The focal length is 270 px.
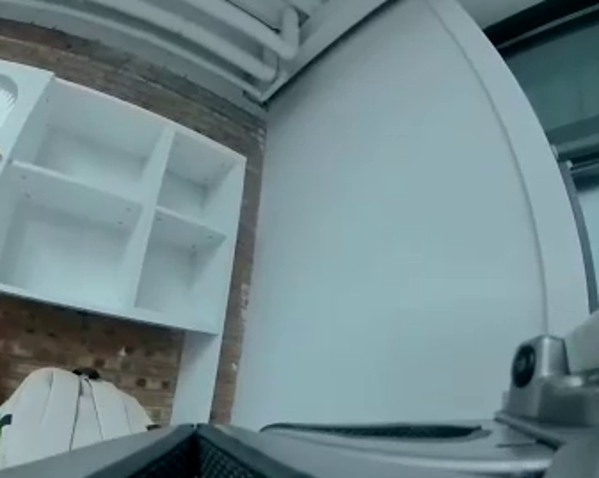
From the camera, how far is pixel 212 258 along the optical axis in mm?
874

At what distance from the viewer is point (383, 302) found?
2.602 feet

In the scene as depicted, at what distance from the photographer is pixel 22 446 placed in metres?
0.204

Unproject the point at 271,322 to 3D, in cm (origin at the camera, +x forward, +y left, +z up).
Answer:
(106.3, 10.4, -33.5)

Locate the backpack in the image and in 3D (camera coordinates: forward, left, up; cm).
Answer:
(73, 407), at (34.2, 44.1, -34.3)

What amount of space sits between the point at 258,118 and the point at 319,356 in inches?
54.82

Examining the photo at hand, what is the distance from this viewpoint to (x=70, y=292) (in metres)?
0.613

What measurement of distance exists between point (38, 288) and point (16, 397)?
1.288 ft

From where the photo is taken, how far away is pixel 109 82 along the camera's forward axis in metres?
0.984

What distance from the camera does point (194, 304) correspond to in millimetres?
855

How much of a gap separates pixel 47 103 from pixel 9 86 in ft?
0.453

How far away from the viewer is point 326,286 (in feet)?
3.111

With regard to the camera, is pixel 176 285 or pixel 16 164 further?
pixel 176 285

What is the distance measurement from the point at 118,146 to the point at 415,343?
115.0 cm

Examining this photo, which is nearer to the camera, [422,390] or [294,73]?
[422,390]

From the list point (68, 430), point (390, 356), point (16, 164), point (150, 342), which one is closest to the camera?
point (68, 430)

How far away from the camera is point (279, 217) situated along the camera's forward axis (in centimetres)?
126.3

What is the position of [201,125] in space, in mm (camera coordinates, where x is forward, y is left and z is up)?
(1299, 457, 598)
